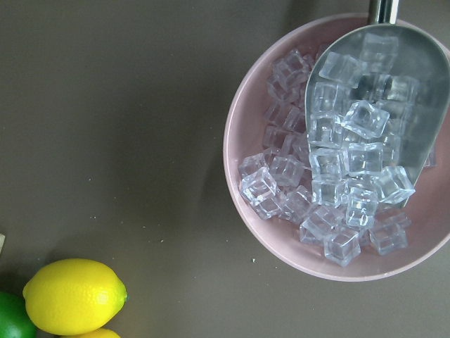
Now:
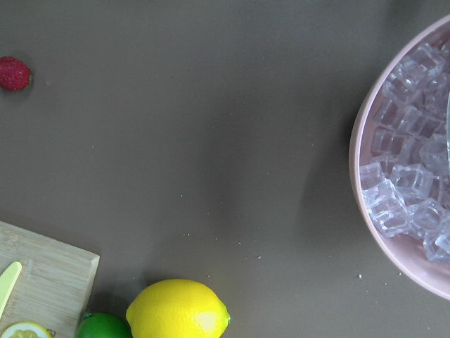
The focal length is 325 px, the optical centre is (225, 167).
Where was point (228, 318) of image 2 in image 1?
[125, 296]
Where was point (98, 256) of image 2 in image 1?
[3, 236]
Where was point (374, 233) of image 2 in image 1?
[240, 210]
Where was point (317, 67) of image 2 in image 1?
[220, 67]
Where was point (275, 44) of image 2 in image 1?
[183, 43]
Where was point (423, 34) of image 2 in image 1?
[284, 40]
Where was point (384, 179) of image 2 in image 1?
[261, 167]
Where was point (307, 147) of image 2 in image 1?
[209, 139]
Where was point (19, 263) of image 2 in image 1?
out of view
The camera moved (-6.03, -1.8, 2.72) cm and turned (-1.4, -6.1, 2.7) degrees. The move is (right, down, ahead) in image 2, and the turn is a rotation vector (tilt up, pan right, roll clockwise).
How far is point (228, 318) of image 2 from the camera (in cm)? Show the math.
Match in image 1: (125, 296)
Lens distortion: small
With the camera's turn undone = (125, 296) rotated by (1.4, 6.1, -2.7) degrees = (168, 287)
Disparity in x = 168 - 228 = -60 px
Pixels from centre = 168 - 225 = -57 px
Depth = (focal length * move right - pixels from centre * move ahead) / disparity = (325 * (-6.03) - (-57) * 2.72) / (-60) = (-1959.75 - (-155.04)) / (-60) = -1804.71 / (-60) = 30.1 cm
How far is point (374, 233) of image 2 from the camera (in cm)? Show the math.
Match in image 1: (240, 210)
Lens distortion: small
With the camera's turn undone = (240, 210) rotated by (1.4, 6.1, -2.7) degrees = (277, 201)
Disparity in x = 277 - 374 = -97 px
Pixels from centre = 277 - 225 = 52 px
Depth = (focal length * move right - pixels from centre * move ahead) / disparity = (325 * (-6.03) - 52 * 2.72) / (-97) = (-1959.75 - 141.44) / (-97) = -2101.19 / (-97) = 21.7 cm
